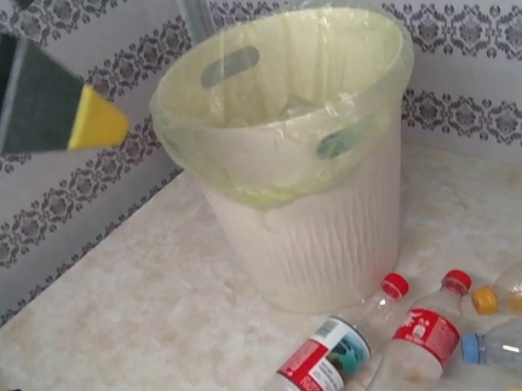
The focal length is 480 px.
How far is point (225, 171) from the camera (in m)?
0.453
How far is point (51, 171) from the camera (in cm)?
80.6
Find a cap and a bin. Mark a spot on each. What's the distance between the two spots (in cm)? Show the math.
Cap: at (395, 286), depth ≈ 57.0 cm
Bin: at (298, 193), depth ≈ 45.0 cm
Difference across the image ≈ 16.1 cm
Depth difference = 57.0 - 45.0 = 12.0 cm
Distance = √(difference across the image² + depth difference²) = √(16.1² + 12.0²) = 20.1 cm
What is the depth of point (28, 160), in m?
0.770
